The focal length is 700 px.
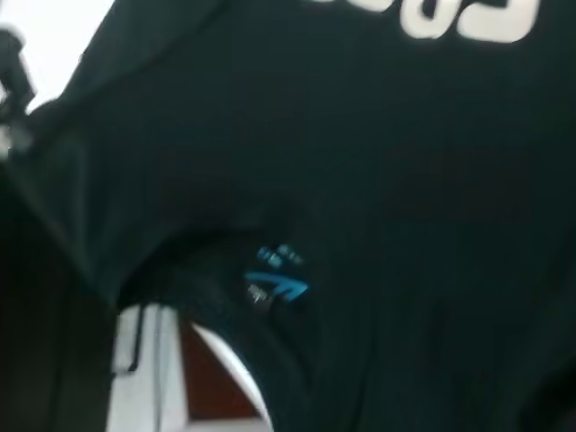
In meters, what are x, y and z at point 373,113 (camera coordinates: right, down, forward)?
(0.040, -0.048, 0.327)

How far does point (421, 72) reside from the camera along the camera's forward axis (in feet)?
1.027

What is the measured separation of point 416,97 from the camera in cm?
31.3

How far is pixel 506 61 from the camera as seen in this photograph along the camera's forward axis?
0.285 meters

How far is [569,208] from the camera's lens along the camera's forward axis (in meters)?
0.257

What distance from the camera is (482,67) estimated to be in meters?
0.293

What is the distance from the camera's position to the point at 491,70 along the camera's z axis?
0.289m

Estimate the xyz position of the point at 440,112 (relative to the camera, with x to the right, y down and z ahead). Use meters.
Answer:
(0.066, -0.045, 0.303)

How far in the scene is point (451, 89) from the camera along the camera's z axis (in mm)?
301

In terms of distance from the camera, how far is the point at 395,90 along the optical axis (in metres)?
0.321

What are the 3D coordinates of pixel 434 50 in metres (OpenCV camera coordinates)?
(0.065, -0.073, 0.311)

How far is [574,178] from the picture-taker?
10.14 inches
